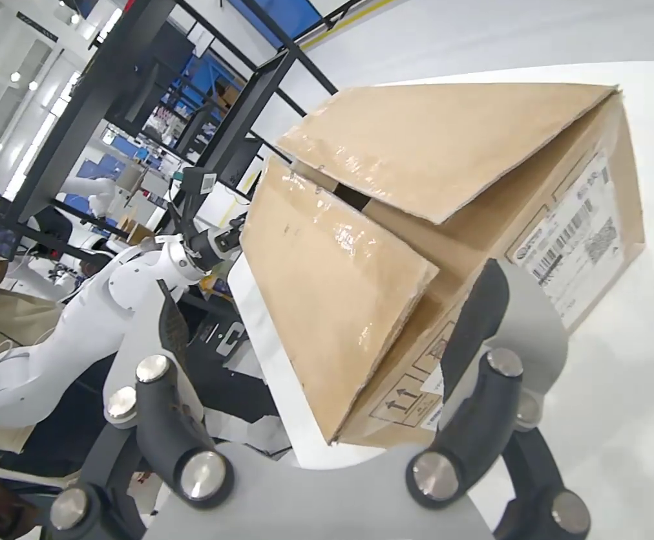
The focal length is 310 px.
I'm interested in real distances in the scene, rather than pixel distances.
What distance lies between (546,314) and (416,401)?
0.438 ft

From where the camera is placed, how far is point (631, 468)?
19.2 cm

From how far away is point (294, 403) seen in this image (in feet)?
1.468

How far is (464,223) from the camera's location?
176mm

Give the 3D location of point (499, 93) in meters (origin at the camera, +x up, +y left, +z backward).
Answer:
(0.115, -0.113, -0.190)

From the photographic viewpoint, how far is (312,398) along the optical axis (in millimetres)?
204

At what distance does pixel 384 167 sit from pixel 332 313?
0.350ft

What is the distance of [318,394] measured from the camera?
0.201 metres

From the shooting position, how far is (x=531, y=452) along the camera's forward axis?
0.077m

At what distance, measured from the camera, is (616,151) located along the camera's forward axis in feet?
0.528

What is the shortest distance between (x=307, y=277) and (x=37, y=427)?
2.596ft

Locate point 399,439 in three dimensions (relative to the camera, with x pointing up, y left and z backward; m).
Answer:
(-0.112, -0.047, -0.211)

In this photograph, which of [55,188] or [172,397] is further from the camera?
[55,188]

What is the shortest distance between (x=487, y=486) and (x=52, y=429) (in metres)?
0.854

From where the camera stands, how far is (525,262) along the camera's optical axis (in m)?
0.174

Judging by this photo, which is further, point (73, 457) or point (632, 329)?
point (73, 457)

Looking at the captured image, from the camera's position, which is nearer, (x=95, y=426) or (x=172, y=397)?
(x=172, y=397)

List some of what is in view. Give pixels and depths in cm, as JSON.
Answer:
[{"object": "white shipping label", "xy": [576, 231], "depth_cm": 18.1}]
